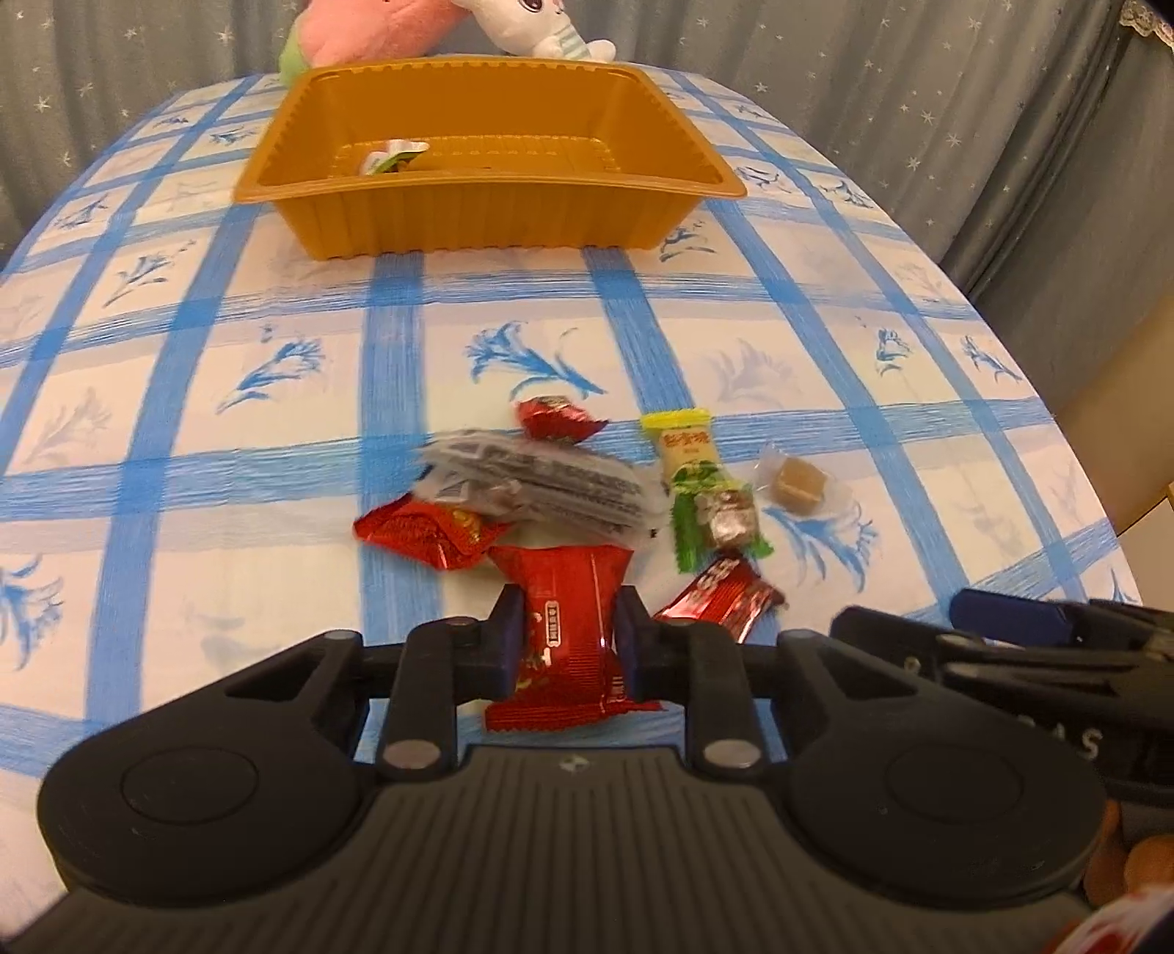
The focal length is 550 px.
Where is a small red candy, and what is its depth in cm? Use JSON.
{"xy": [548, 419], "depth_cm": 20.3}
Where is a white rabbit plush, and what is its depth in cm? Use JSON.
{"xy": [523, 28], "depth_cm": 38.1}
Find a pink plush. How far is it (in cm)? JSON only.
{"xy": [336, 31], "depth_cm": 34.1}
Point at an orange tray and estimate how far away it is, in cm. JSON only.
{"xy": [552, 153], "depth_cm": 37.2}
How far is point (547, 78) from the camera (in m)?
0.348
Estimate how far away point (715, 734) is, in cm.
6.4
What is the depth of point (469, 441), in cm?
18.6
